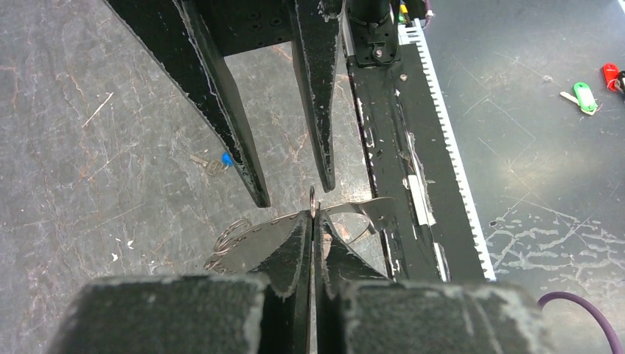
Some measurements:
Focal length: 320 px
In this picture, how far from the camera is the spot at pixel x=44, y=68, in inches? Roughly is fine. Around 20 in
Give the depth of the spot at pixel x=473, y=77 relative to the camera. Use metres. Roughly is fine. Around 0.49 m
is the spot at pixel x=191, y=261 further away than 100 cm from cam No
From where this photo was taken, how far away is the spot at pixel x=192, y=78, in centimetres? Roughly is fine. Around 11 cm
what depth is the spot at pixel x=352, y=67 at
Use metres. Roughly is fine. Around 0.50 m
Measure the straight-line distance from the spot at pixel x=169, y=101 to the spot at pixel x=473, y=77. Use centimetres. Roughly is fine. Around 47 cm
